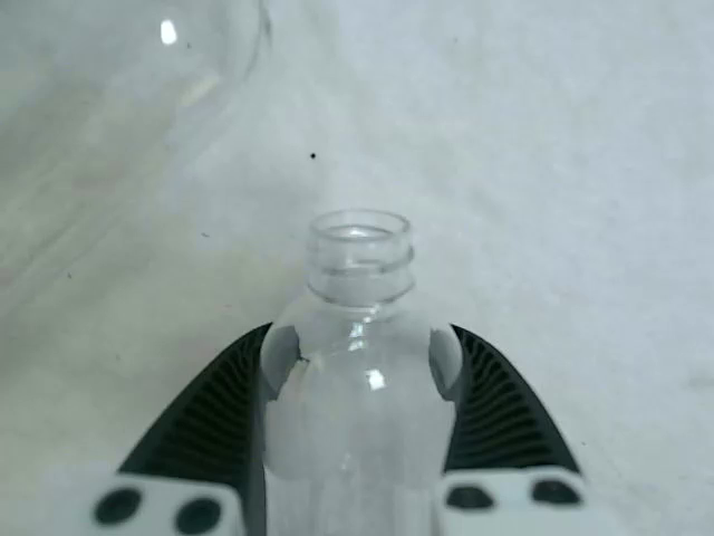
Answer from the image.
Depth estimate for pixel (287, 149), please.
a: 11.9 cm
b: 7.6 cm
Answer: a: 11.9 cm
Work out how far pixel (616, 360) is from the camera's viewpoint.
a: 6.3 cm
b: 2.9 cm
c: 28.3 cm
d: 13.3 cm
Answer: d: 13.3 cm
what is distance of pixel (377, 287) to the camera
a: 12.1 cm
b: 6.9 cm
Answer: a: 12.1 cm
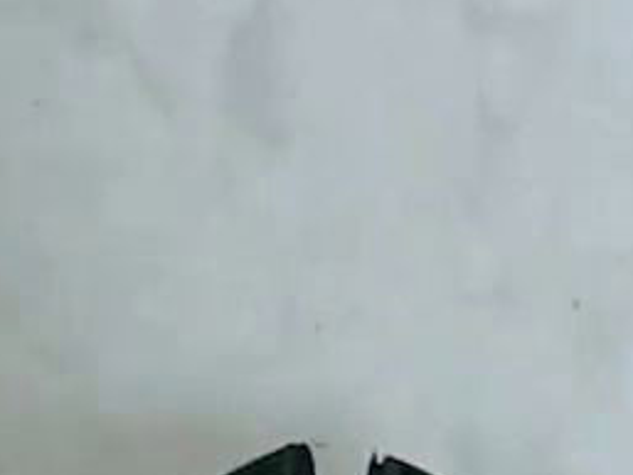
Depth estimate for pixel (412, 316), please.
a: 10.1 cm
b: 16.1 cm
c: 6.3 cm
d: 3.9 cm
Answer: b: 16.1 cm
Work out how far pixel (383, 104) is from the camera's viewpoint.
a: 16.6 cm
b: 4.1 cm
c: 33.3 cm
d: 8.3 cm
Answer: a: 16.6 cm
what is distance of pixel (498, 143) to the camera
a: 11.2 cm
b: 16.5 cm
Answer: b: 16.5 cm
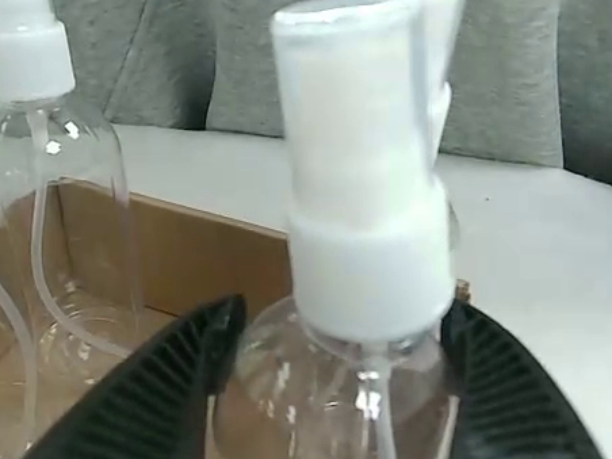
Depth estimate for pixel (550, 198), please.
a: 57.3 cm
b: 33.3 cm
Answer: b: 33.3 cm
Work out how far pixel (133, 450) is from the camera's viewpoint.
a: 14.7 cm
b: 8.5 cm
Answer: b: 8.5 cm
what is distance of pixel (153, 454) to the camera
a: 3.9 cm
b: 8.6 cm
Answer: b: 8.6 cm
